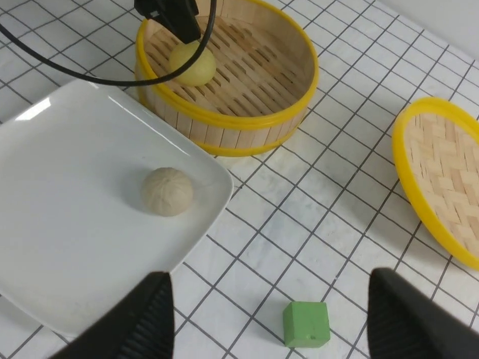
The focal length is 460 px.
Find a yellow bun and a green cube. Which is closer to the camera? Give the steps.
Yellow bun: pixel (197, 76), depth: about 54.3 cm
Green cube: pixel (307, 334), depth: about 41.2 cm
Depths: 41.2 < 54.3
Closer: green cube
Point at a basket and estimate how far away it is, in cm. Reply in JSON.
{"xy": [237, 115], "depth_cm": 54.9}
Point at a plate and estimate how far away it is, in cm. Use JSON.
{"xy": [30, 203], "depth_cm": 45.9}
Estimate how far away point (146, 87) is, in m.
0.523
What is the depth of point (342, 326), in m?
0.461
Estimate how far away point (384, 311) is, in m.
0.104
